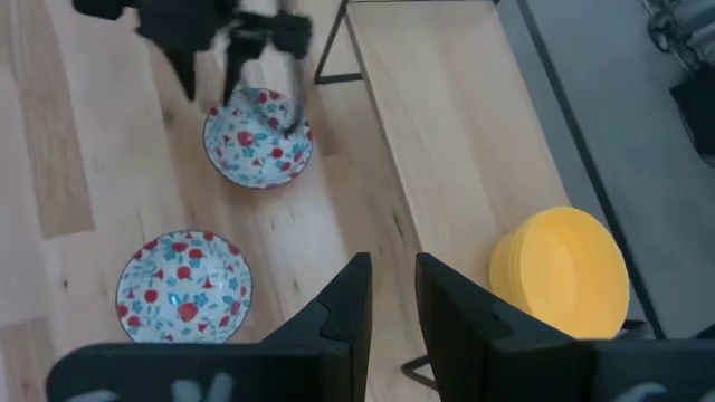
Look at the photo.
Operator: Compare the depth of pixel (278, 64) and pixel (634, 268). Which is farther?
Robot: pixel (634, 268)
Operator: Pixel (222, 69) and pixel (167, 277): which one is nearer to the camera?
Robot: pixel (167, 277)
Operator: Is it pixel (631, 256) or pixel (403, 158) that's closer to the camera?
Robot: pixel (403, 158)
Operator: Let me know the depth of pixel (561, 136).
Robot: 185.1 cm
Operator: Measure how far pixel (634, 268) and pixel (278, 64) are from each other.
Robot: 199.9 cm
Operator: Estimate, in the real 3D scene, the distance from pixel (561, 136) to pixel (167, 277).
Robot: 197.1 cm
